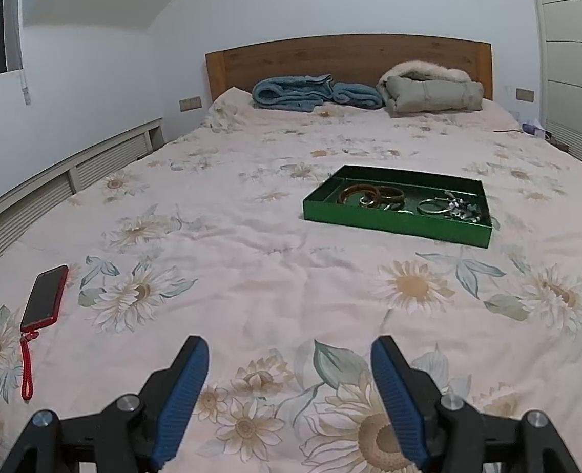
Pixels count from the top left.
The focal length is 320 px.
Prompt: Would you say the spot at pixel column 167, row 329 or the quilt at column 274, row 281 is farther from the camera?
Response: The quilt at column 274, row 281, I'd say.

Prompt: How do the red phone at column 45, row 297 and the spot at pixel column 506, row 113 compare, which is closer to the camera?
Response: The closer one is the red phone at column 45, row 297.

Prompt: How far into the scene is the spot at pixel column 487, row 83, counting from the camera?
Response: 158.3 cm, roughly.

Prompt: In three-dimensional space, how far apart are the spot at pixel column 105, row 303 and the red phone at column 45, row 297?
Response: They're about 15.1 cm apart.

Prompt: What distance is the spot at pixel column 105, row 303 from the camera at?
Response: I'd say 38.5 cm.

Prompt: Distance from camera to the spot at pixel column 191, row 166: does it exceed 48 cm? (Y/N)
Response: Y

Prompt: Between the spot at pixel column 223, row 373 and the spot at pixel column 514, row 123, which is nearer the lens?
Response: The spot at pixel column 223, row 373 is in front.

